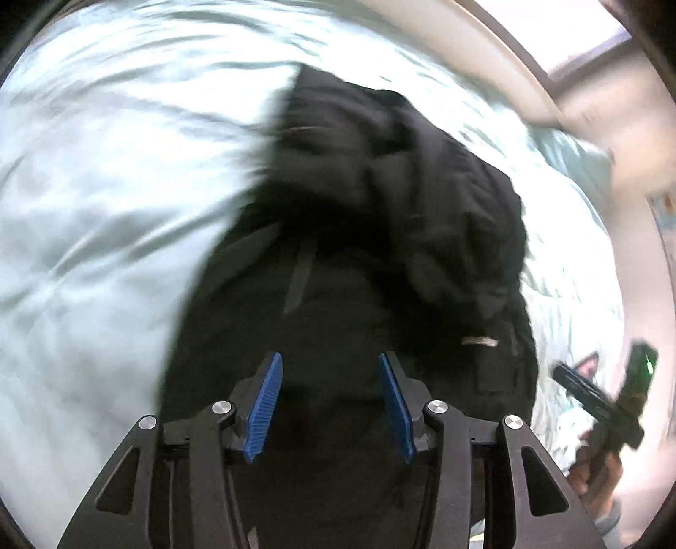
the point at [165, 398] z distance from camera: 0.166 m
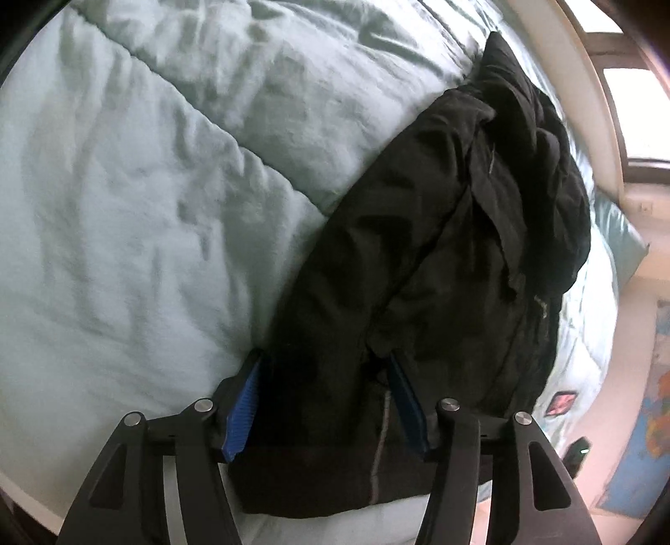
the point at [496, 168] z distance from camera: 0.207 m
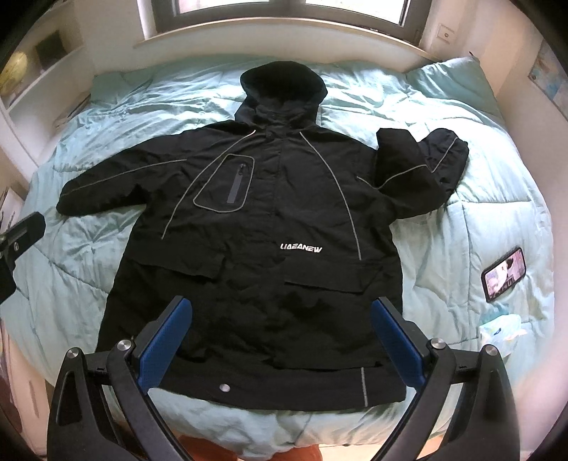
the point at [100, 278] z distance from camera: 0.362 m
